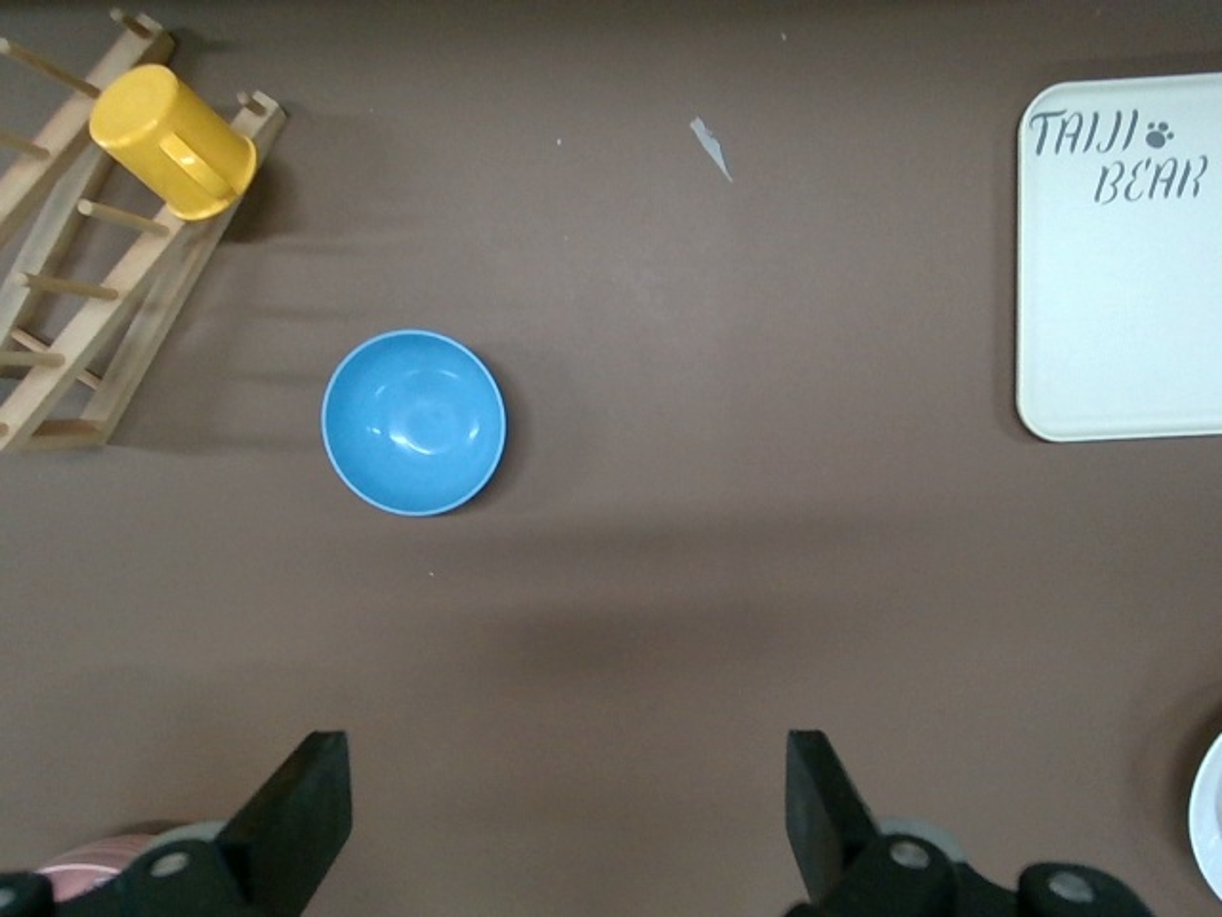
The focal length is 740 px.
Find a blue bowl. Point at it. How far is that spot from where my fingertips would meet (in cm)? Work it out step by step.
Where the fingertips would meet: at (570, 747), depth ≈ 16.4 cm
Blue bowl: at (413, 405), depth ≈ 57.0 cm
Forward = object depth − fingertip depth = 57.0 − 16.4 = 40.6 cm
Right of the fingertips ≈ -14.7 cm
Down from the fingertips ≈ -10.9 cm
Straight-line distance = √(forward² + right² + down²) = √(40.6² + (-14.7)² + (-10.9)²) = 44.5 cm
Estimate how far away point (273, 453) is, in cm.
59.2
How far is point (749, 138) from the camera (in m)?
0.56
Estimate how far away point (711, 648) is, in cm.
59.8
